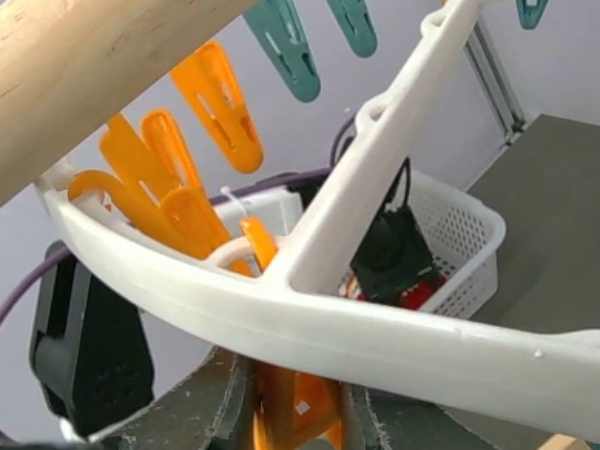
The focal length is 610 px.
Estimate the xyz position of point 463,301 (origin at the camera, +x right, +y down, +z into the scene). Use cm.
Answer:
(18.7, 8.7, 68.1)

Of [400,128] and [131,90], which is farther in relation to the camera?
[400,128]

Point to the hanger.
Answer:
[444, 342]

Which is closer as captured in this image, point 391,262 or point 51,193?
point 51,193

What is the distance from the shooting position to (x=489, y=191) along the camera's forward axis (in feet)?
2.797

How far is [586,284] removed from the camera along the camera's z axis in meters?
0.663

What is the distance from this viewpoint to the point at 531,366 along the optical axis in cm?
8.9

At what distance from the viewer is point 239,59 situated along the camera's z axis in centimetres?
73.6

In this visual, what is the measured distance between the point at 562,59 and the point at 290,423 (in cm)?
79.6

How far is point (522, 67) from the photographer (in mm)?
863

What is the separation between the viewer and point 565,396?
0.089m

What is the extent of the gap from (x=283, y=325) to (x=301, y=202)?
17.26 inches

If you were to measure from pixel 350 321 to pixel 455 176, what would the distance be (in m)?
0.890

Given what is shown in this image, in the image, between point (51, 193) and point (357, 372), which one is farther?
point (51, 193)

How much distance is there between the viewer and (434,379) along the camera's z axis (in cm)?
9.4

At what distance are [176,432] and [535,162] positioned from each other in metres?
0.842

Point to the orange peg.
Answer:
(290, 443)

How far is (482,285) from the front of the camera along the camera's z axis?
2.269 feet

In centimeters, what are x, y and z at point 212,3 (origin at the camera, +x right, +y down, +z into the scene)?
(-1.7, -4.3, 11.8)
